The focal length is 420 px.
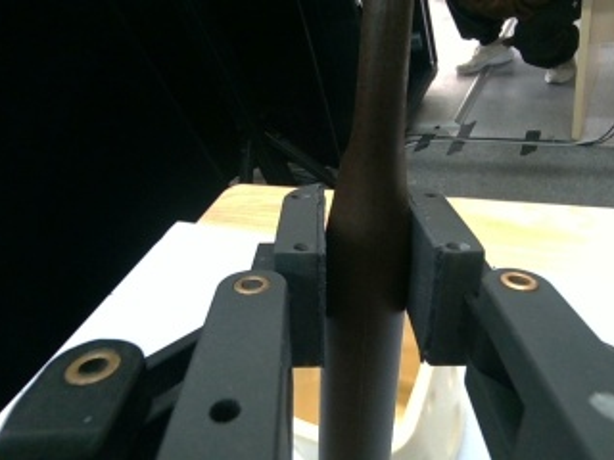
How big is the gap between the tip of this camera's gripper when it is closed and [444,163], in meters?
1.521

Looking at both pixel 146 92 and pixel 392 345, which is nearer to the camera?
pixel 392 345

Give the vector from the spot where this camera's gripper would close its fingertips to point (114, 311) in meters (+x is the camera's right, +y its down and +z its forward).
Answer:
(-0.227, 0.084, 0.360)

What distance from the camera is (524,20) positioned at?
1452 millimetres

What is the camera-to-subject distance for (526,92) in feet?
5.416

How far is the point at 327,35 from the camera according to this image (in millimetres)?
1242

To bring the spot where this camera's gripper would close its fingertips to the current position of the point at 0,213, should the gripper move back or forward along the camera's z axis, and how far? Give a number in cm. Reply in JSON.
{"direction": "forward", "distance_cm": 68.5}

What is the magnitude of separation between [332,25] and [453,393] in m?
1.234

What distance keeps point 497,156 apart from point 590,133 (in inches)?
11.92

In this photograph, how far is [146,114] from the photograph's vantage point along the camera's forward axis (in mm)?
1095

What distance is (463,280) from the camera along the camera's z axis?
7.7cm

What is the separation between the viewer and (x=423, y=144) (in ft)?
5.443

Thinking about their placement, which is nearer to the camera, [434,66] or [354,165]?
[354,165]

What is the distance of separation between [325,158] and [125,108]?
67.9 centimetres

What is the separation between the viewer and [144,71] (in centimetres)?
108.6

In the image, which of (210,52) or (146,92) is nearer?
(146,92)

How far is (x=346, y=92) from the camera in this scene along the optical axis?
4.451 ft

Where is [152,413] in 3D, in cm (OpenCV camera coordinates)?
(-2.4, 2.8, 6.5)

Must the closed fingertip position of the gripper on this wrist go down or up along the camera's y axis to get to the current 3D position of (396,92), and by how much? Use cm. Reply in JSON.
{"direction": "up", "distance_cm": 3.5}

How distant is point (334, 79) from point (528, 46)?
789 millimetres

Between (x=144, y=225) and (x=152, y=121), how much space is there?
0.272 m

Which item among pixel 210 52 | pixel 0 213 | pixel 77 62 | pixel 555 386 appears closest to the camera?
pixel 555 386

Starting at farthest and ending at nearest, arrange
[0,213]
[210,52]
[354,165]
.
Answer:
[210,52], [0,213], [354,165]

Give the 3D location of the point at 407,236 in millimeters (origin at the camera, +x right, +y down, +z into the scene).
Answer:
(22, 1, 91)

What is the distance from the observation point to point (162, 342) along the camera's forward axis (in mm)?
414

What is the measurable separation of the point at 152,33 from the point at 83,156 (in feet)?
1.318

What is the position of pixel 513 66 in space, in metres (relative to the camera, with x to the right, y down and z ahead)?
(0.937, -0.745, 1.830)
